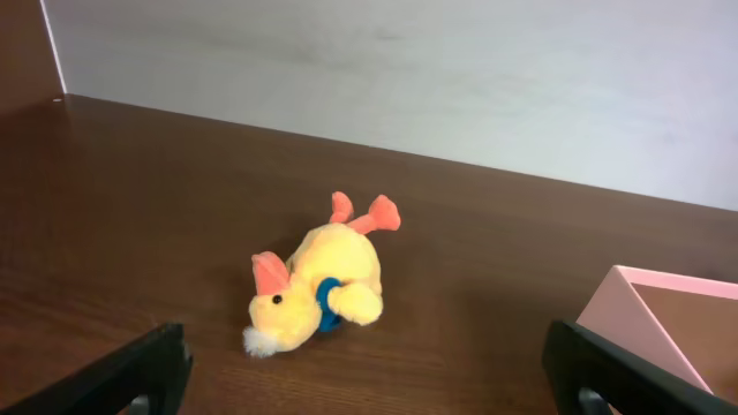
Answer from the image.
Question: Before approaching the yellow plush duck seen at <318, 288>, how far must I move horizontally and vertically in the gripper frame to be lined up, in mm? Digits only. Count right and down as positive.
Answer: (-37, 98)

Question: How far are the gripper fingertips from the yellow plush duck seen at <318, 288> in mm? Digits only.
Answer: 179

